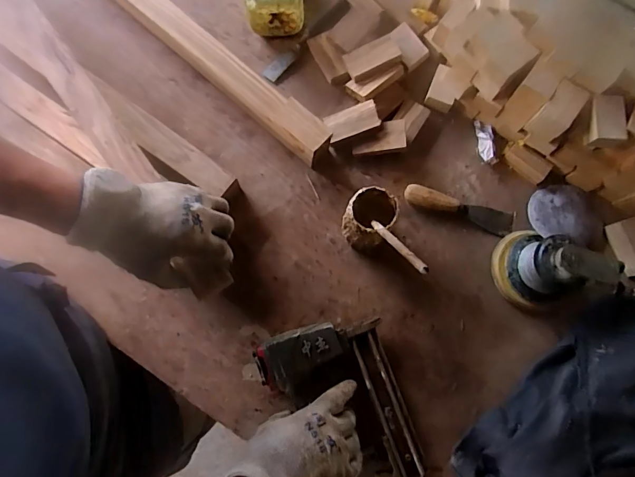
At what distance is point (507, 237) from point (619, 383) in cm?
22.7

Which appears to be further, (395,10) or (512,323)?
(395,10)

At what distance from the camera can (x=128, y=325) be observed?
54.9 centimetres

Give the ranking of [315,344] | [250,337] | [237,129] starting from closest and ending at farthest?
1. [315,344]
2. [250,337]
3. [237,129]

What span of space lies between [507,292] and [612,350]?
5.53 inches

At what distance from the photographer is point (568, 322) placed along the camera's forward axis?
0.56 meters

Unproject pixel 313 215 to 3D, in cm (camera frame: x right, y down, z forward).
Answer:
(-0.7, -3.4, 59.5)

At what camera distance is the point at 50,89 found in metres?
0.57

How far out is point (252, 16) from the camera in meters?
0.61

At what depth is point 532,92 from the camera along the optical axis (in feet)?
1.76

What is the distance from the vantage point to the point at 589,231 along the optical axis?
58.9 centimetres

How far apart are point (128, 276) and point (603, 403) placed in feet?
2.10

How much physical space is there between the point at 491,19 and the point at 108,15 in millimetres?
597

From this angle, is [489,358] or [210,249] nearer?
[210,249]

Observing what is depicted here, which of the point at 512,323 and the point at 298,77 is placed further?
the point at 298,77

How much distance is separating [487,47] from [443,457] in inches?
21.44

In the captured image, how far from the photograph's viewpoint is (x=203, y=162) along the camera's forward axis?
563mm

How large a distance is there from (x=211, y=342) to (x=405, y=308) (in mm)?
276

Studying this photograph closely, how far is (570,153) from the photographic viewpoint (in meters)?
0.59

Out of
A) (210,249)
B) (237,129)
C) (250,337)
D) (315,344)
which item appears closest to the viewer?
(210,249)

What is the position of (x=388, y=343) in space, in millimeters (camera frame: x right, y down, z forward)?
(100, 147, 560)

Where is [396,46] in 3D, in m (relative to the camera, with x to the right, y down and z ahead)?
(0.120, -0.292, 0.607)

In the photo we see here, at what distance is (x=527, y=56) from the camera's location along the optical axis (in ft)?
1.75
